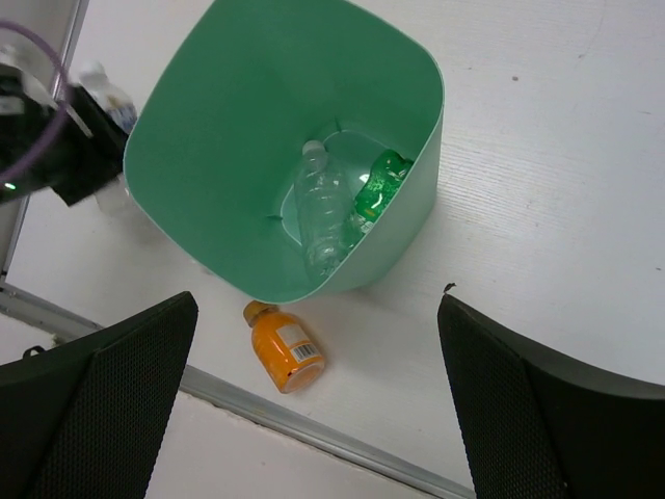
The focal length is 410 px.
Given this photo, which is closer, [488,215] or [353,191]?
[488,215]

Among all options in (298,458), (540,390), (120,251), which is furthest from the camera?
(120,251)

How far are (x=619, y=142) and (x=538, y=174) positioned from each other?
8.8 cm

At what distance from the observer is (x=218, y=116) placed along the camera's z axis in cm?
37.5

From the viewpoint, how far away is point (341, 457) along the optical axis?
1.655 feet

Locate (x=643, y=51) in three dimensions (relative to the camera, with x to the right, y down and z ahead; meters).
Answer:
(0.344, -0.226, 0.445)

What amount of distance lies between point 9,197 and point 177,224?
0.574 ft

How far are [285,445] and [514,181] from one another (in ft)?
1.420

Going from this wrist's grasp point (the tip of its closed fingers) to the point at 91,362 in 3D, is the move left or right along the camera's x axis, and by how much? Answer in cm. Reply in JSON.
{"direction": "left", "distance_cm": 4.5}

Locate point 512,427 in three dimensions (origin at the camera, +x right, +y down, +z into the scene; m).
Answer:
(0.039, 0.037, 0.087)

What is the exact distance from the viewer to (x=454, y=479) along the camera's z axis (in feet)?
1.529

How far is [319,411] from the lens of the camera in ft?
1.701

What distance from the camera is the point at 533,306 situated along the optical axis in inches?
17.95

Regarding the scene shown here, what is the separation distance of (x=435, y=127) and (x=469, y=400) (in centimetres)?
18.4

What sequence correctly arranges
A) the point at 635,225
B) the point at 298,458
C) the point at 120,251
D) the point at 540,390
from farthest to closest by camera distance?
the point at 120,251
the point at 298,458
the point at 635,225
the point at 540,390

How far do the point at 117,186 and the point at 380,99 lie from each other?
32.6 centimetres

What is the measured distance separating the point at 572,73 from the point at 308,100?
0.307 metres

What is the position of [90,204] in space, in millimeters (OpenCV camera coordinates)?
(-396, -84, 659)

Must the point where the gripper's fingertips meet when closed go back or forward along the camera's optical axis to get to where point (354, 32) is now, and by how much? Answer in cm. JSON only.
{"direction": "forward", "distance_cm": 14.9}

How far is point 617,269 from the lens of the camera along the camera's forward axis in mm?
435

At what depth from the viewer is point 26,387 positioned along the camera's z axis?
0.068 m

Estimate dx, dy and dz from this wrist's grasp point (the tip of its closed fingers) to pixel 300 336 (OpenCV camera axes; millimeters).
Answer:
(-32, 80, 338)

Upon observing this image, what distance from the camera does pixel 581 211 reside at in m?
0.450

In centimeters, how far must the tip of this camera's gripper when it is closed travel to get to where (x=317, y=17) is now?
25.7

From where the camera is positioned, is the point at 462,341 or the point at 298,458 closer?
the point at 462,341

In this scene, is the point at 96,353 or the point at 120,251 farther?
the point at 120,251

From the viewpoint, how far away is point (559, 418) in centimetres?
6.9
